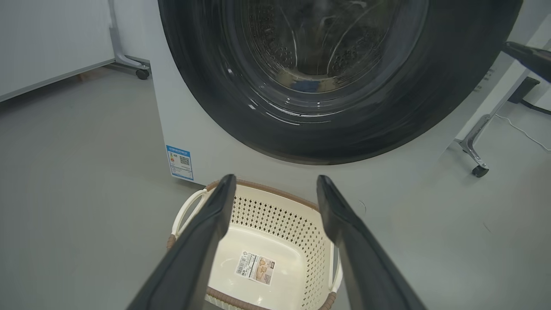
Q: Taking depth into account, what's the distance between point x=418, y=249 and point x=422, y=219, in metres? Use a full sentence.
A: Between point x=418, y=249 and point x=422, y=219, the distance is 0.123 m.
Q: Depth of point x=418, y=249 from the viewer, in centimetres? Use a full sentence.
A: In camera coordinates, point x=418, y=249 has a depth of 56.8 cm.
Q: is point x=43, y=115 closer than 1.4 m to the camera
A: Yes
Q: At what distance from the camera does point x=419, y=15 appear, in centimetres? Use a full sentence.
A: From the lens, point x=419, y=15 is about 27.9 cm away.
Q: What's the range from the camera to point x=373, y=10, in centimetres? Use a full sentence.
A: The depth of point x=373, y=10 is 30.0 cm.
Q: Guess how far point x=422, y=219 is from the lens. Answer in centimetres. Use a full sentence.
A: Looking through the camera, point x=422, y=219 is about 65.3 cm away.
